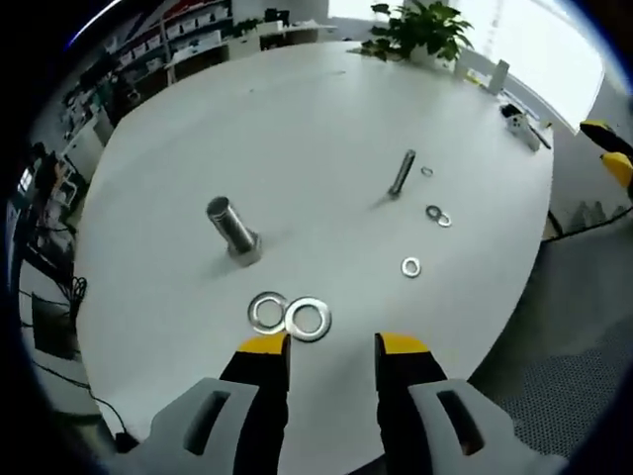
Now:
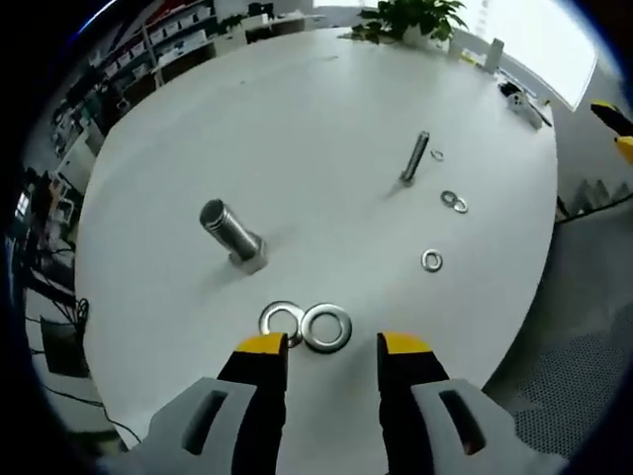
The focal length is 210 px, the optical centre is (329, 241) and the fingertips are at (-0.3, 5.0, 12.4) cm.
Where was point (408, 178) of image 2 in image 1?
[396, 192]
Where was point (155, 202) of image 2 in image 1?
[162, 194]
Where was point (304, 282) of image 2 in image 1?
[294, 277]
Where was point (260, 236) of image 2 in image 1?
[257, 233]
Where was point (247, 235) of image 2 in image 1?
[246, 231]
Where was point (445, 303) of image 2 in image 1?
[422, 308]
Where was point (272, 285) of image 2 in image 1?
[265, 278]
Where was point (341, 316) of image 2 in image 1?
[322, 310]
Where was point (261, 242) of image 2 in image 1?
[257, 239]
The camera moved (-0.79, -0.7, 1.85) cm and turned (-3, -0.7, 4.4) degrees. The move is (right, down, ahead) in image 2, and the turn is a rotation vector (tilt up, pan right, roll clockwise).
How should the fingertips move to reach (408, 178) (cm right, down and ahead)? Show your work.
In image 1: (396, 192)
Lens distortion: too large to triangulate
Depth: about 18.6 cm
Right of the camera: about 7.7 cm
Down from the camera: about -6.1 cm
Offset = (right, down, depth) - fingertips = (7.7, -6.1, 18.6) - (-0.3, 5.0, 12.4) = (8.0, -11.1, 6.2) cm
Between the fingers? no
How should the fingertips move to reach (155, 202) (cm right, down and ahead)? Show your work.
In image 1: (162, 194)
Lens distortion: too large to triangulate
Depth: about 19.4 cm
Right of the camera: about -22.0 cm
Down from the camera: about -4.9 cm
Offset = (right, down, depth) - fingertips = (-22.0, -4.9, 19.4) - (-0.3, 5.0, 12.4) = (-21.7, -9.9, 7.0) cm
Between the fingers? no
